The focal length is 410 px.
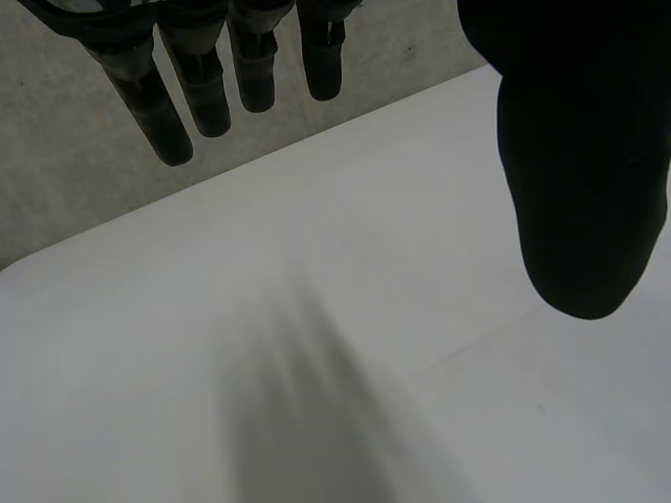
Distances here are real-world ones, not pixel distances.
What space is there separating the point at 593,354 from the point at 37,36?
0.71m

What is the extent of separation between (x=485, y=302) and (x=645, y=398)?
10.9cm

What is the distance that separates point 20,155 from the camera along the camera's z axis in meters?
0.59

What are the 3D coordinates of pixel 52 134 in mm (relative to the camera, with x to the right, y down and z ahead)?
(-411, -175, 591)

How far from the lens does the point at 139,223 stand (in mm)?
624

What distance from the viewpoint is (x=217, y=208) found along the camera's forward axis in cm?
58.5

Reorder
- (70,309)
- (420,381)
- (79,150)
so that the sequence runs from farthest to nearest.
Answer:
1. (79,150)
2. (70,309)
3. (420,381)

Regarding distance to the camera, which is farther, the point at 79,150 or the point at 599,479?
the point at 79,150

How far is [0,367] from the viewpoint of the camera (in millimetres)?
411

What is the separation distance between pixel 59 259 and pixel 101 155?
168 millimetres

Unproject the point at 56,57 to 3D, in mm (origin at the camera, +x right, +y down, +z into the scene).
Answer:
(-380, -268, 552)

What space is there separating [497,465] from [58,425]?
12.81 inches

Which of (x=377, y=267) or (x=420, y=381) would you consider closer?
(x=420, y=381)

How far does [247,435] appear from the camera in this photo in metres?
0.27

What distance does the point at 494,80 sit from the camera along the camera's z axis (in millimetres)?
705

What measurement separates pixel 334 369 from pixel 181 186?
0.52m

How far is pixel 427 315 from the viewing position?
0.31 meters

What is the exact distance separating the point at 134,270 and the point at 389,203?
1.042 ft

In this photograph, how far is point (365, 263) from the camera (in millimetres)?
380

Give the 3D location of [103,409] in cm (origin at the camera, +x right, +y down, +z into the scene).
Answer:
(-18.6, 12.3, 32.5)

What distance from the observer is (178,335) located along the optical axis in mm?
373

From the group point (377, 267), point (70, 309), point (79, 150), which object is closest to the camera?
point (377, 267)

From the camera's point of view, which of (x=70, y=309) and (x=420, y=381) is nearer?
(x=420, y=381)
